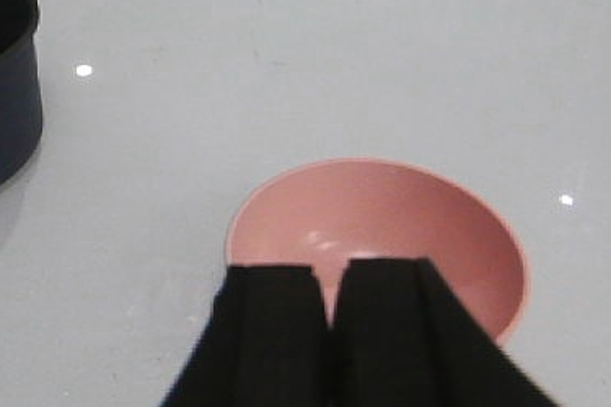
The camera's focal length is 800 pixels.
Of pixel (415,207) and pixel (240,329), pixel (240,329) is higher.
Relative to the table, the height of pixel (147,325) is 0 millimeters.
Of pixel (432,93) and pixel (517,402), pixel (432,93) is lower.
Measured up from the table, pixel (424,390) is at 232 millimeters.
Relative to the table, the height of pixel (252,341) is 230 millimeters.
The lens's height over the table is 300 millimeters.
